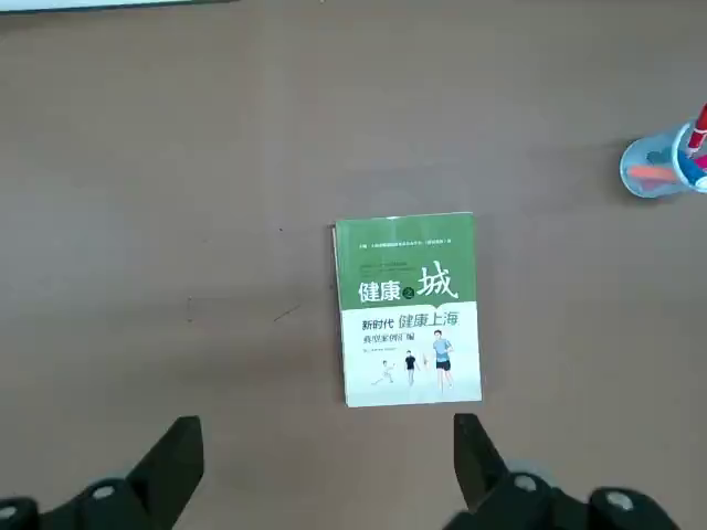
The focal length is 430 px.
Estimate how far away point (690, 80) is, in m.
0.576
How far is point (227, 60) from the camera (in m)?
0.561
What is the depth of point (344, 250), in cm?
53.7
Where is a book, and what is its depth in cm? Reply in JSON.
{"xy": [405, 269], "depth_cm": 54.0}
